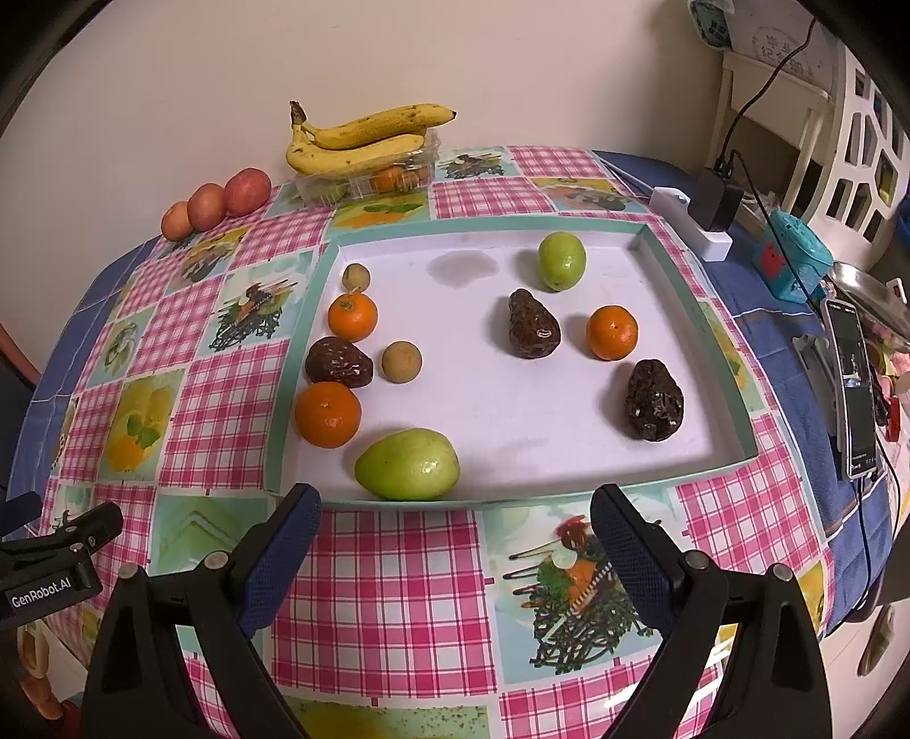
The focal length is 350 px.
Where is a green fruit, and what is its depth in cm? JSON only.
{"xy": [415, 463], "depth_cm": 16.1}
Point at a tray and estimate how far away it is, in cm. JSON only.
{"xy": [532, 430], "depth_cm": 20.0}
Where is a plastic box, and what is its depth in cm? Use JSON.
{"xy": [409, 175], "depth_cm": 34.8}
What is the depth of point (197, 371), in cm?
25.2
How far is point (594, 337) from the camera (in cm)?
21.0
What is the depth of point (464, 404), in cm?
21.2
